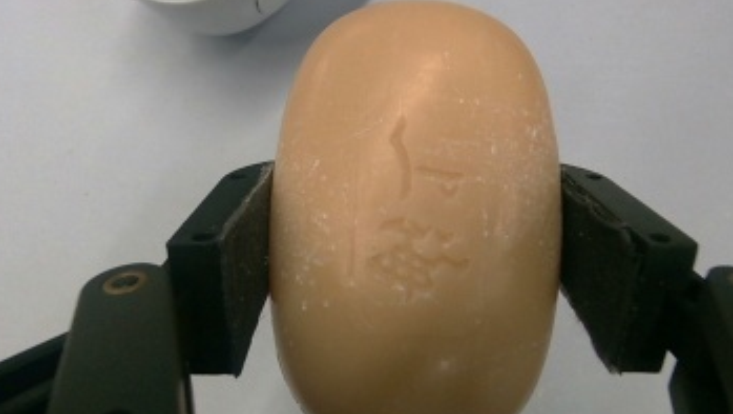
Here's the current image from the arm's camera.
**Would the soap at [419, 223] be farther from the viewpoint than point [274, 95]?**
Nope

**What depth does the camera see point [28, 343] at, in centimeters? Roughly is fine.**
Around 20 centimeters

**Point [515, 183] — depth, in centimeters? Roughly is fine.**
Around 8 centimeters

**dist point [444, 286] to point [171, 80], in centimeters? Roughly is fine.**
Around 19 centimeters

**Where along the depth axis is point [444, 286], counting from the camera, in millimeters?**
Around 76 millimeters

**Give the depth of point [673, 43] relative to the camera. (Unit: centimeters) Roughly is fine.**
Around 20 centimeters

